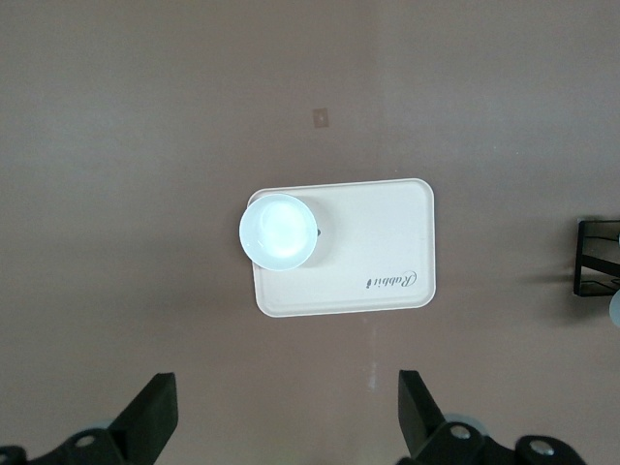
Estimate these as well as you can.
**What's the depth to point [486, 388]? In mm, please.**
676 millimetres or so.

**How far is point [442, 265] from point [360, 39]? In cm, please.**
Roughly 39.1 centimetres.

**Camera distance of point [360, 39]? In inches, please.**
22.9 inches, roughly.

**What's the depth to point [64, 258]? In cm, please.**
The camera is 64.0 centimetres from point [64, 258].

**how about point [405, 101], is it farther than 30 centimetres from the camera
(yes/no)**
Yes.

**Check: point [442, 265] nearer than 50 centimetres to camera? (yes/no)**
No.

